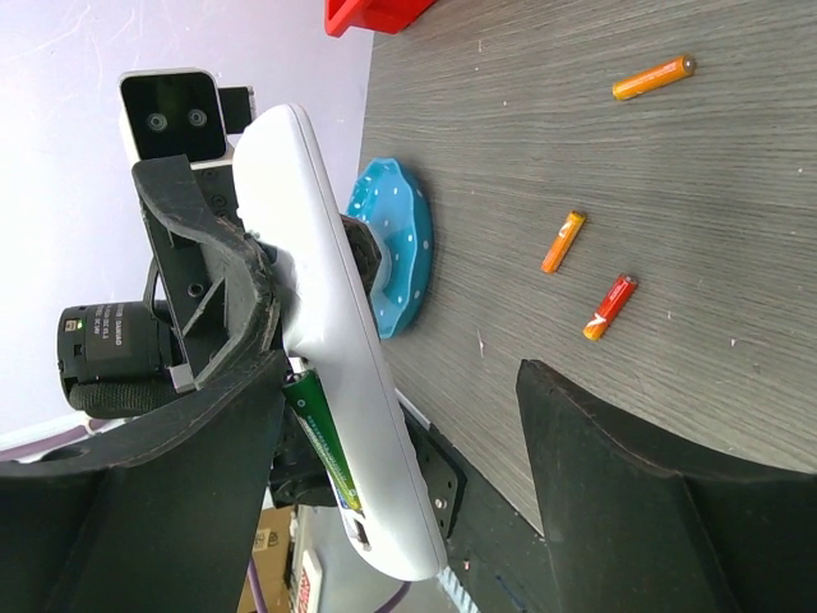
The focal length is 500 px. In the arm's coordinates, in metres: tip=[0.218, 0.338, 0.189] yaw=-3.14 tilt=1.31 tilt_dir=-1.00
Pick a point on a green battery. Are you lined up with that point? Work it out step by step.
Green battery: at (304, 395)
Spot straight below the gripper: (743, 360)
Error right in the image ≈ -0.004 m
Error up in the image ≈ -0.008 m
Image right, in the arm's axes = (cos(yaw), sin(yaw)) = (cos(-3.14), sin(-3.14)) = (-1.000, -0.002)
Image up, in the arm's axes = (-sin(yaw), cos(yaw)) = (0.002, -1.000)
Move = error right × image right + error up × image up = -0.004 × (-1.000, -0.002) + (-0.008) × (0.002, -1.000) = (0.004, 0.008) m
Target = tip + move = (0.218, 0.338) + (0.004, 0.008) = (0.222, 0.346) m
Distance to move = √(0.004² + 0.008²) = 0.009 m
Lined up (within 0.02 m)? 0.009 < 0.02, so yes
